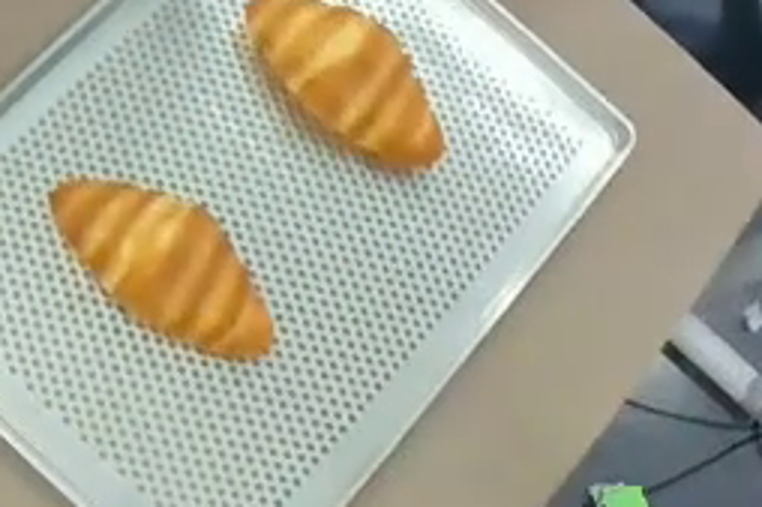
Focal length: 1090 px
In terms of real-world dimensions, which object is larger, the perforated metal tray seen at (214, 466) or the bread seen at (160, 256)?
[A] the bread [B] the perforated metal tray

B

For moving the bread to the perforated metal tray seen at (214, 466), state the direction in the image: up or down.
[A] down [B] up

A

